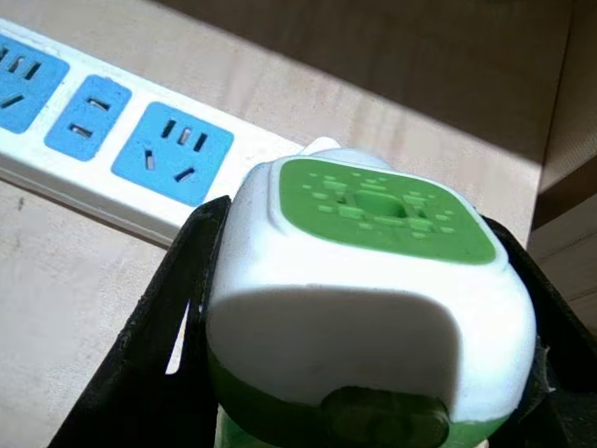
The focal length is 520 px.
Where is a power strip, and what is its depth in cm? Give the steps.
Position in the image: (27, 109)
Endpoints: (61, 201), (117, 68)
Apparent size = sqrt((117 - 61)^2 + (201 - 68)^2) = 144 px
Actual size: about 5.5 cm
Distance = focal length * actual size / apparent size = 520 * 5.5 / 144 = 19.9 cm
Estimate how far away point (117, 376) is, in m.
0.076
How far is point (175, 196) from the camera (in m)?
0.183
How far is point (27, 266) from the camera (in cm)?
19.5
